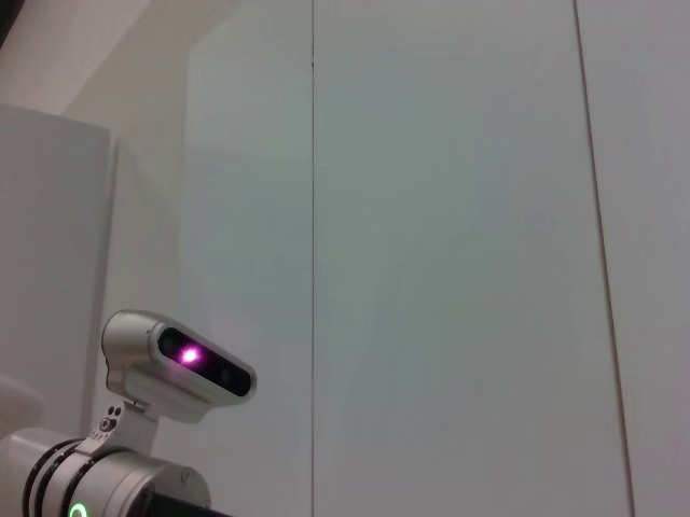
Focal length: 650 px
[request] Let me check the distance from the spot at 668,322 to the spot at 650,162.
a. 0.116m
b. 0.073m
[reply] a
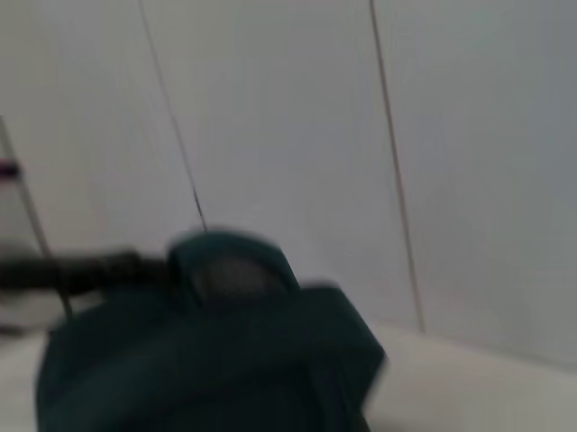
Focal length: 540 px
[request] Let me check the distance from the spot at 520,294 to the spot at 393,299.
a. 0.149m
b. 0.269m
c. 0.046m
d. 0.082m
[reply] a
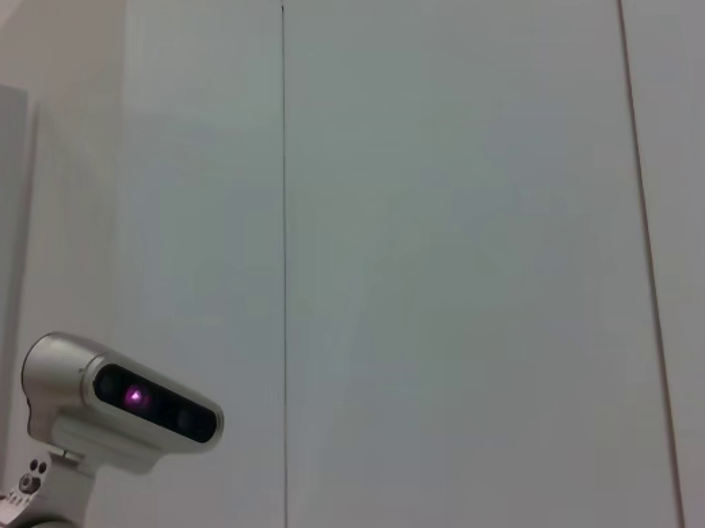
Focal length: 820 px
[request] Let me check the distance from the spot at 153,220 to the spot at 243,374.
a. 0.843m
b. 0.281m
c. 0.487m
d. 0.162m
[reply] b
